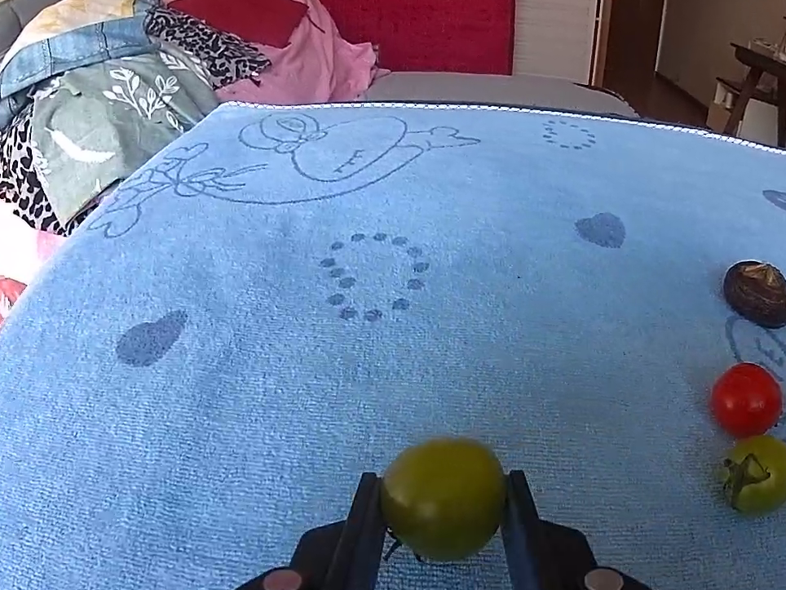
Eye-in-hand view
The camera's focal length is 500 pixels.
Operator: If the dark brown fruit at (757,293) and the round green tomato at (445,488) were lined up directly in front of the lens without changing how far each is from it, which would be at least partly hidden, the dark brown fruit at (757,293) or the round green tomato at (445,488)? Return JSON.
Robot: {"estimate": "the dark brown fruit"}
Operator: If the arm on the image's left takes whichever of the two is further left, which does it take, the round green tomato at (445,488) or the dark brown fruit at (757,293)? Return JSON.
Robot: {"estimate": "the round green tomato"}
Operator: Horizontally speaking, is the dark brown fruit at (757,293) between the round green tomato at (445,488) and the left edge of the image? Return JSON.
Robot: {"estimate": "no"}
